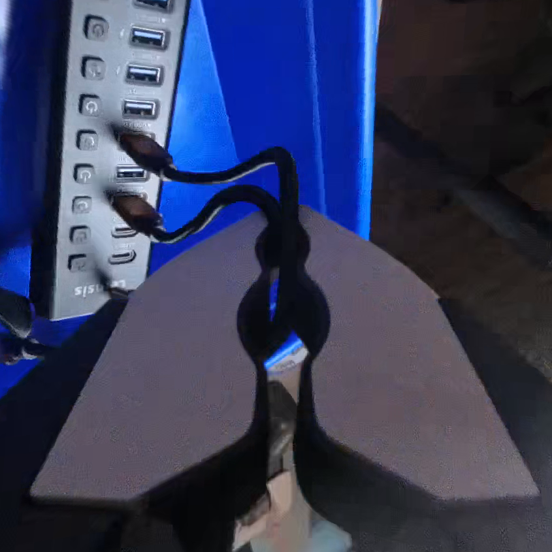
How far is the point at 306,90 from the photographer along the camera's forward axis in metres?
0.206

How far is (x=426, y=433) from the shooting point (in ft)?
0.238

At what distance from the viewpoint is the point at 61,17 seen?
18.4cm

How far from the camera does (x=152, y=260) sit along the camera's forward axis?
30.7cm

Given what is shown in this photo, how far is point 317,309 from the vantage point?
0.316 ft

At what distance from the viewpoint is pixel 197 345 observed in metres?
0.087

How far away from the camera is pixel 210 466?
6.9 cm

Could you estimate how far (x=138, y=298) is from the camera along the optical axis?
97mm

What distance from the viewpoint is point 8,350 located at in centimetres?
21.5
